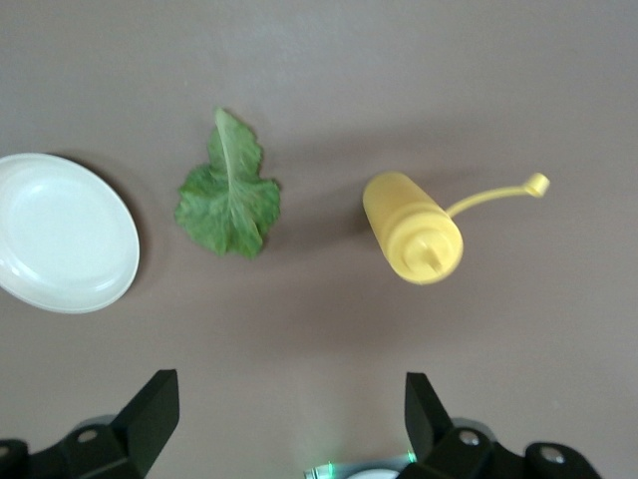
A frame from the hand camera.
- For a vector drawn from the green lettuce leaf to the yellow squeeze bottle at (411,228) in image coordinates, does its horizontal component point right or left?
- Right.
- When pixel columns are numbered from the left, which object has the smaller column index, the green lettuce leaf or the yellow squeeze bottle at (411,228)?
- The green lettuce leaf.
